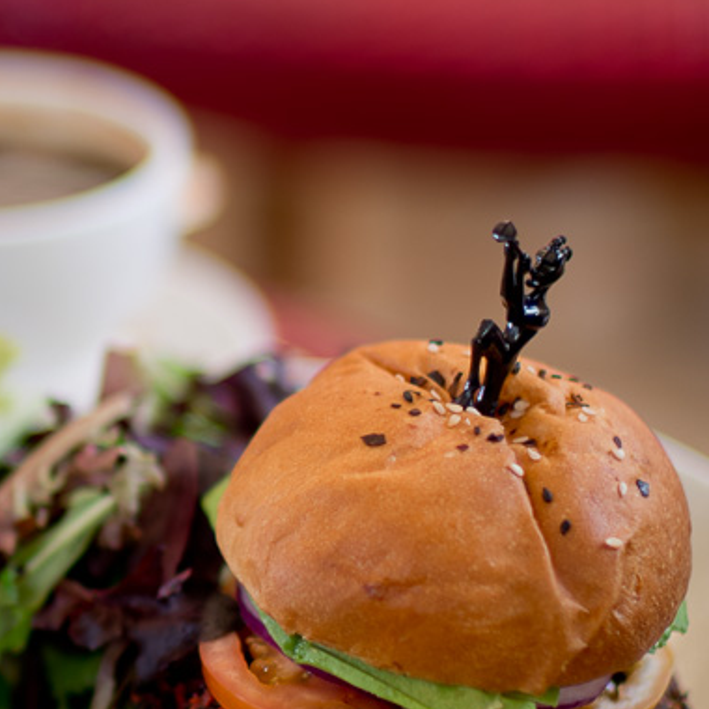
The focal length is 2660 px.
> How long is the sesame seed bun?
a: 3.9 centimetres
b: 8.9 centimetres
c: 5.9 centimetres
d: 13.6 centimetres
b
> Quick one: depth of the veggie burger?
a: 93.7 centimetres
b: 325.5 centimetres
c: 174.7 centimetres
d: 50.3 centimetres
d
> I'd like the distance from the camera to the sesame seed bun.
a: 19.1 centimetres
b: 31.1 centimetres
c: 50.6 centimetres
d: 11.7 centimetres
c
